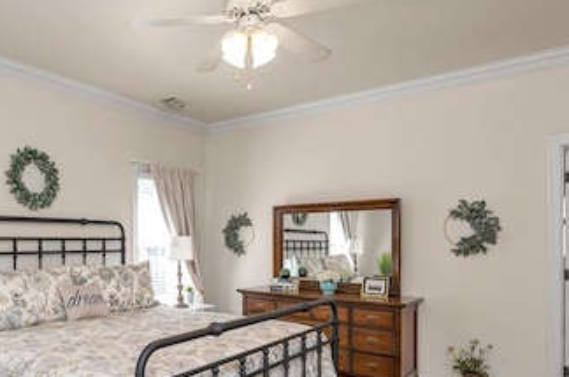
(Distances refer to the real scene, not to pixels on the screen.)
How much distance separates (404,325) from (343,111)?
7.08 feet

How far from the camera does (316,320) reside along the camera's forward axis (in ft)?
14.7

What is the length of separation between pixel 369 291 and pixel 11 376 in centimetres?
331

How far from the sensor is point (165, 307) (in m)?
3.96

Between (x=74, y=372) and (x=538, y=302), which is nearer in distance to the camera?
(x=74, y=372)

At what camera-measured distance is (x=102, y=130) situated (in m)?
4.43

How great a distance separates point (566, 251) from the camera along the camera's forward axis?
169 inches

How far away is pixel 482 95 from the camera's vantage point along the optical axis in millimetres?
4595

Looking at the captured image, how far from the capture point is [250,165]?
560cm

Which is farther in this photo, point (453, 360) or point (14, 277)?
point (453, 360)

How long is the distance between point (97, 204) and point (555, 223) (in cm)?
378

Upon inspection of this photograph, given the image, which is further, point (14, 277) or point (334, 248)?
point (334, 248)

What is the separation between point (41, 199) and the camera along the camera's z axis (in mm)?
3720

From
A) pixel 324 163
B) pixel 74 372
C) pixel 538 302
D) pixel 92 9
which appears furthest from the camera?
pixel 324 163

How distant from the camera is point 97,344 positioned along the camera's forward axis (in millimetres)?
2386

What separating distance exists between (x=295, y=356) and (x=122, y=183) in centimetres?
266

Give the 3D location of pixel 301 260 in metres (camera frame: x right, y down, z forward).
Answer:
(0.14, 0.77, 5.08)

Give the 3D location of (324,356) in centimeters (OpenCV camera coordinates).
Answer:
(25, 116, 326)

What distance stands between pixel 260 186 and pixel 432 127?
179cm

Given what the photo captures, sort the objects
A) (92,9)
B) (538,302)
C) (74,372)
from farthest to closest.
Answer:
(538,302)
(92,9)
(74,372)

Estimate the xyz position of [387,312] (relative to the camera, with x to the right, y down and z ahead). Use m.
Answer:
(0.82, 1.07, 4.20)

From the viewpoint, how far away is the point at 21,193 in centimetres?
356

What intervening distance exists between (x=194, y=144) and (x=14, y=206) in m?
2.52
